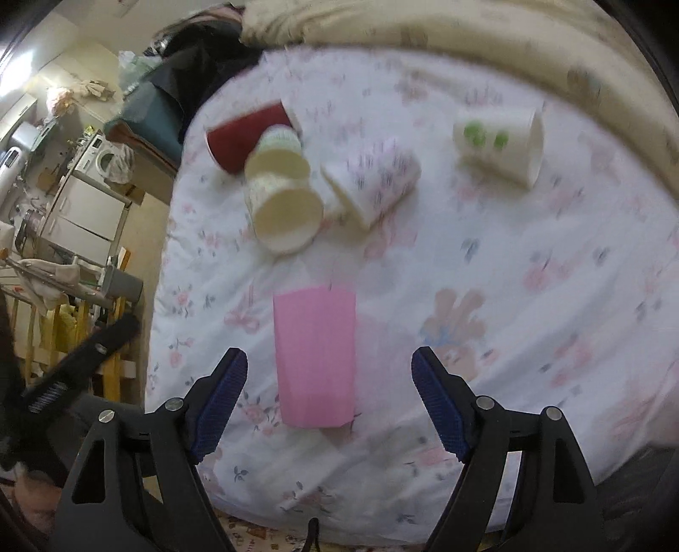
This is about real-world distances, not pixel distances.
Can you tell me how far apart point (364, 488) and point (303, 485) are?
0.169 ft

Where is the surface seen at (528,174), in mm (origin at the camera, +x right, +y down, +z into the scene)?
(168, -90, 158)

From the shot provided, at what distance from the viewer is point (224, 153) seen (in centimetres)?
30.9

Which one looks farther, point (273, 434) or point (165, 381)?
point (165, 381)

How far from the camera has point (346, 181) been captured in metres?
0.194

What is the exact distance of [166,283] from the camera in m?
0.327

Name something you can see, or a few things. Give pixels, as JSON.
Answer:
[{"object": "plain pink paper cup", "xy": [314, 356]}]

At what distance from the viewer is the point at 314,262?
0.256 m

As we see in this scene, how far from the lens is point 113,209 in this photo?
1.905m

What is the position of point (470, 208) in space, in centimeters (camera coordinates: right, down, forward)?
(12.8, -6.7, 20.5)

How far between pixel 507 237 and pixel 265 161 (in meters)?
0.249

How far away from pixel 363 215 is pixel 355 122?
18.8 cm

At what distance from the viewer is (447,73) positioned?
9.85 inches

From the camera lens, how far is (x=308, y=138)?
32.8cm

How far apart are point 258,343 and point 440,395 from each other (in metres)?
0.200

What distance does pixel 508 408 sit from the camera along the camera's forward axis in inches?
5.34

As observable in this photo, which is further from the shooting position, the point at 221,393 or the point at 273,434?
the point at 273,434
